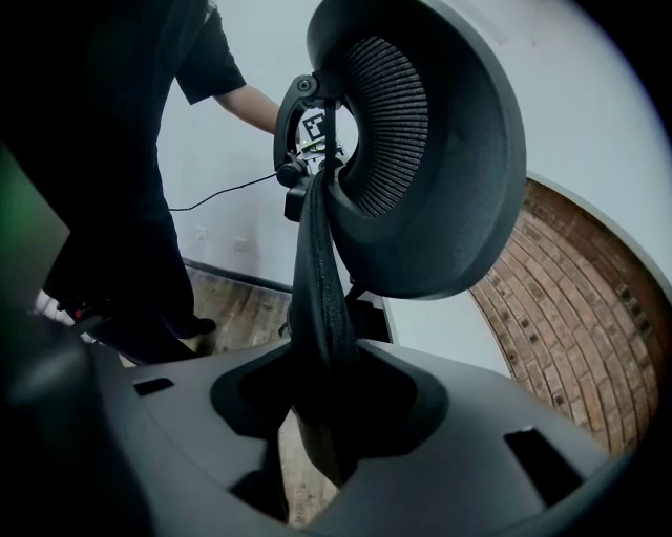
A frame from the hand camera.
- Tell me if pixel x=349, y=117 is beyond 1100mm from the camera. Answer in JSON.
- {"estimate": false}
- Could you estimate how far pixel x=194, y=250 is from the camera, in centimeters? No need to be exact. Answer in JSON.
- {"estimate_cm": 98}
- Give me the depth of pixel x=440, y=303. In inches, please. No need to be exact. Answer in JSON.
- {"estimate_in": 23}
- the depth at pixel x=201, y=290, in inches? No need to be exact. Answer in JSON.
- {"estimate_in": 39}
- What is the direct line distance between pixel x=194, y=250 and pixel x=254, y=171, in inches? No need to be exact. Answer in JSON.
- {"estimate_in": 32}
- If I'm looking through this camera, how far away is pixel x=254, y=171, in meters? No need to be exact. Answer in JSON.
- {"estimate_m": 0.70}
